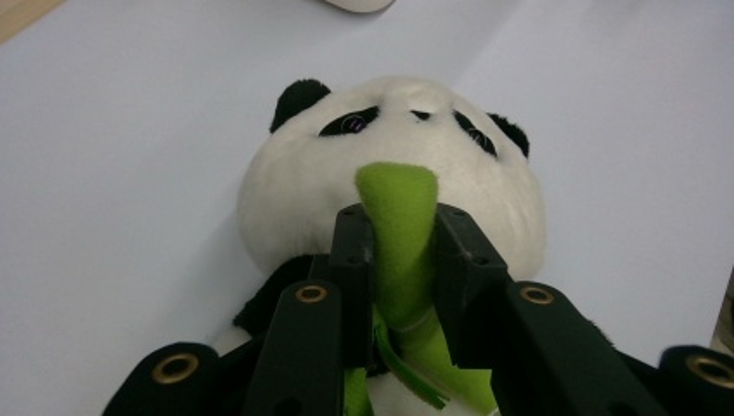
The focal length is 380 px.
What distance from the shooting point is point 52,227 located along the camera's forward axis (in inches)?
9.10

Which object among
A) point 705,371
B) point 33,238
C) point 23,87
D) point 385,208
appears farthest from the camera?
point 23,87

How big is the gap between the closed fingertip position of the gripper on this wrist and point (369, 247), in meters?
0.031

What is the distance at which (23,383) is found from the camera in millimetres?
201

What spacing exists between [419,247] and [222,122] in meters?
0.214

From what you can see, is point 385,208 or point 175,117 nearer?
point 385,208

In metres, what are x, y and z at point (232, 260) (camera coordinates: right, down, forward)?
(-0.082, 0.032, 0.229)

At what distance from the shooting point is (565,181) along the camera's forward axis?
0.258 meters

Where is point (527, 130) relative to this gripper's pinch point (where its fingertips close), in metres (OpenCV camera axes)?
(0.106, -0.064, 0.158)

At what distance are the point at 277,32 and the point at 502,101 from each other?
0.181 metres

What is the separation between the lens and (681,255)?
9.55 inches

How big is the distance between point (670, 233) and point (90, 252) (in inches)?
14.60

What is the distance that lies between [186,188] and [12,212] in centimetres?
10.6

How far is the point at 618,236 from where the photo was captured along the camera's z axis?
246 millimetres

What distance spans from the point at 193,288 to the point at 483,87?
24.4 cm

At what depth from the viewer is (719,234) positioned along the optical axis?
0.816 ft

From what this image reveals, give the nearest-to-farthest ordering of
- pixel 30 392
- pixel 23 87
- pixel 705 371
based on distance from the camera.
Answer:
pixel 705 371 < pixel 30 392 < pixel 23 87

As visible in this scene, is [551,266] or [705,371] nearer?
[705,371]

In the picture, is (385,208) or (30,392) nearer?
(385,208)

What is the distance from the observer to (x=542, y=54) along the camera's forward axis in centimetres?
29.7

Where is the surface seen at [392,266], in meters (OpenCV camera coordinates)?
(0.006, 0.015, 0.095)

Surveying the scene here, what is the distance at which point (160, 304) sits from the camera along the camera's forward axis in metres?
0.218

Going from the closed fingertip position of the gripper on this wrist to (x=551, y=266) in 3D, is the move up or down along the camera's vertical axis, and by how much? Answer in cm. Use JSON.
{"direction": "down", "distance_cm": 2.9}

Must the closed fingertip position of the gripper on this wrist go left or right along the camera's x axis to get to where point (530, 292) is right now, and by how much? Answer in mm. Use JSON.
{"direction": "right", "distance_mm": 22}

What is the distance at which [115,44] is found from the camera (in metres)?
0.281

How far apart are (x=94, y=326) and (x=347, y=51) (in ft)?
0.808

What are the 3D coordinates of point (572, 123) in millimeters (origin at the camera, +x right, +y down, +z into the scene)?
(151, -62, 275)
